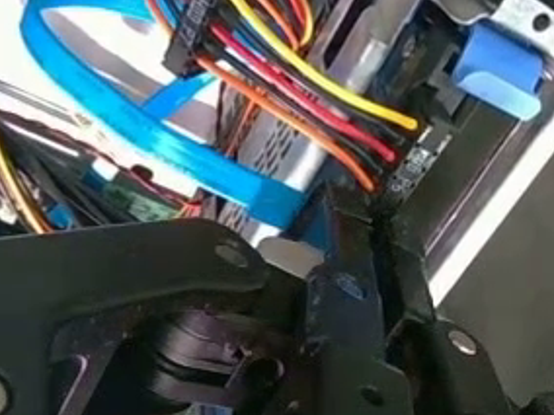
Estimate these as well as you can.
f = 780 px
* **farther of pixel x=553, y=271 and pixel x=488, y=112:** pixel x=553, y=271
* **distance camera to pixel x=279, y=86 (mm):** 147
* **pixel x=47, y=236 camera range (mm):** 95
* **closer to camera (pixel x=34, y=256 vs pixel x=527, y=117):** pixel x=34, y=256
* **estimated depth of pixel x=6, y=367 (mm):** 73
